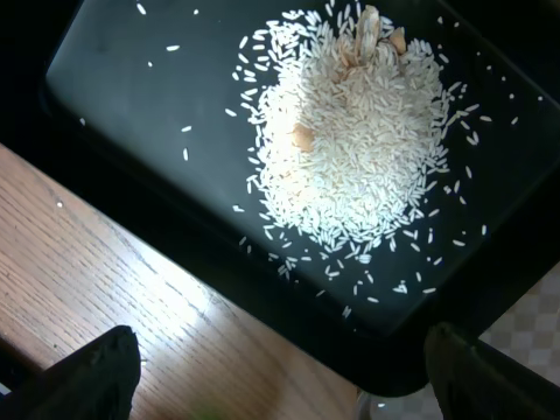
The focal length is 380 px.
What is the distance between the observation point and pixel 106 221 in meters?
0.225

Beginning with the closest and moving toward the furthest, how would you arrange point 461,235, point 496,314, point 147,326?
point 496,314
point 461,235
point 147,326

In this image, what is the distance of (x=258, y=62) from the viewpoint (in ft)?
0.637

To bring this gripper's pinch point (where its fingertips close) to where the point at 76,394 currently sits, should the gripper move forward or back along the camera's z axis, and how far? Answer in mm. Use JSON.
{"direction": "back", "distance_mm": 25}

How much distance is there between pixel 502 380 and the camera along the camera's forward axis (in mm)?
63

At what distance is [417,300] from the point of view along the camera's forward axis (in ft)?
0.747

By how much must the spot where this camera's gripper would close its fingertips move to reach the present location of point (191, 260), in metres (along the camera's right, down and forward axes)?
(-0.044, -0.008, 0.096)

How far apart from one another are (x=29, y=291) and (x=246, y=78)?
0.633 ft

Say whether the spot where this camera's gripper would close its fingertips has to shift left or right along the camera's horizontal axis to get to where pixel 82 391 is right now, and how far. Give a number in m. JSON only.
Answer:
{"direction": "left", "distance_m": 0.037}

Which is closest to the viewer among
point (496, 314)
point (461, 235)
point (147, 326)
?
point (496, 314)

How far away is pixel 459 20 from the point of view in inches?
7.26

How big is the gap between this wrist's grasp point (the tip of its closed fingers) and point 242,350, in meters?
0.166

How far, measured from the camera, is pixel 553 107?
0.635ft

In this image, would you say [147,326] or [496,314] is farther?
[147,326]

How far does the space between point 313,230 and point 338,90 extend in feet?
0.254

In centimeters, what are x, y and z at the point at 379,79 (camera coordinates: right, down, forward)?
(5.0, -6.6, 19.1)

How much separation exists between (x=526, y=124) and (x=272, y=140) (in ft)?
0.438

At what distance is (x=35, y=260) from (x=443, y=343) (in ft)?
0.797

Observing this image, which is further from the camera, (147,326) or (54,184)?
(147,326)

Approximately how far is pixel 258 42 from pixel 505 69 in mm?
126

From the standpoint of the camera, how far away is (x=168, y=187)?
0.707 ft

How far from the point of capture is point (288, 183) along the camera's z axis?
0.210 m

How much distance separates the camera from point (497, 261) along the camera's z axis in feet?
0.679

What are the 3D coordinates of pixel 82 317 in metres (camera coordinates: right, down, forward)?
(-0.129, 0.071, 0.246)

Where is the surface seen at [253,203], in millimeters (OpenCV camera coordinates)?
(-15, -4, 216)

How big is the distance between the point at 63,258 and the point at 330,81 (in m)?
0.191

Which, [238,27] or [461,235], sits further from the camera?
[461,235]
